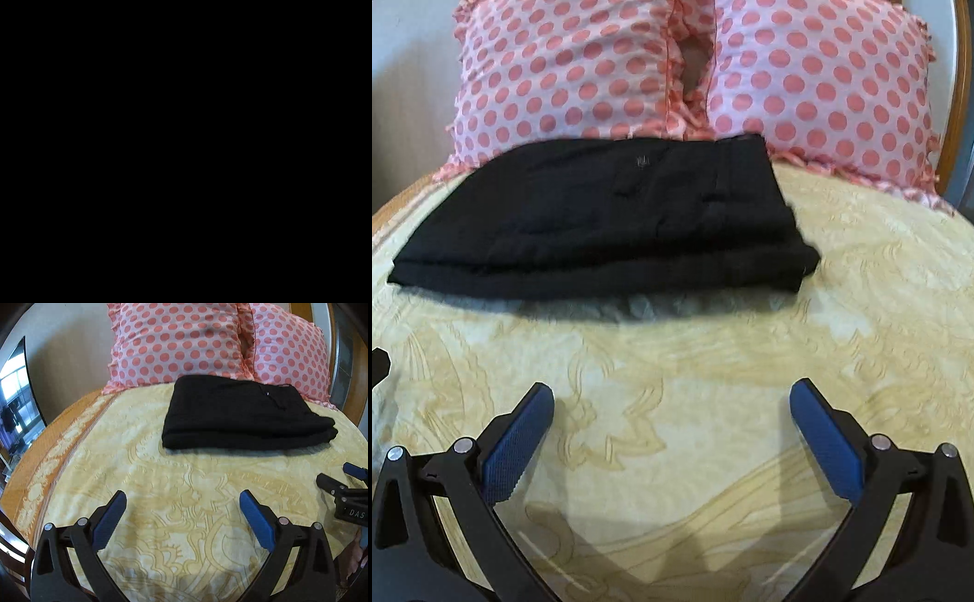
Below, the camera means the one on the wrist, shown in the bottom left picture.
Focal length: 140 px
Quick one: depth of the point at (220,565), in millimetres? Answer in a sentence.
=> The point at (220,565) sits 81 millimetres from the camera.
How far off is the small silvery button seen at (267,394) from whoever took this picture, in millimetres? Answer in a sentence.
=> Looking through the camera, the small silvery button seen at (267,394) is about 246 millimetres away.
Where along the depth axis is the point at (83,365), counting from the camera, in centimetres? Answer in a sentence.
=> Along the camera's viewing axis, the point at (83,365) is 42.7 centimetres out.
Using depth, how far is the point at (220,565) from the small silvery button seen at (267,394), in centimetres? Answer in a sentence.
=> The Euclidean distance from the point at (220,565) to the small silvery button seen at (267,394) measures 30.9 centimetres.
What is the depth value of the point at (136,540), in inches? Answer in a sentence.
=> From where the picture was taken, the point at (136,540) is about 3.9 inches away.
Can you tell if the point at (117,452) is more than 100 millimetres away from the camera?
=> yes
